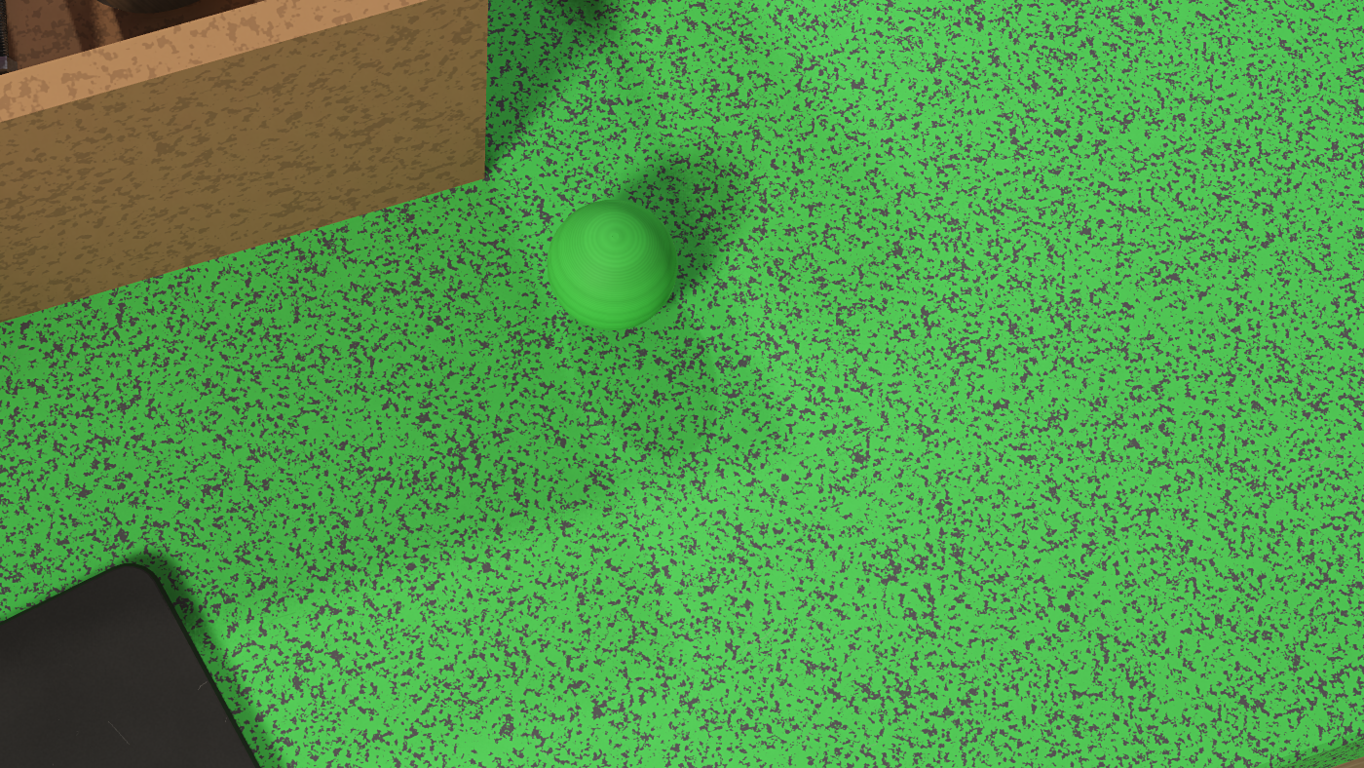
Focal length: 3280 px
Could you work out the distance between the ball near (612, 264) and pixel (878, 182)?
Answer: about 10.6 centimeters
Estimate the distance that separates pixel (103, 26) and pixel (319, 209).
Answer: about 9.8 centimeters
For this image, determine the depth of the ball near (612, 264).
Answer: about 97.6 centimeters
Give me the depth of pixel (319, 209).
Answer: about 100.5 centimeters
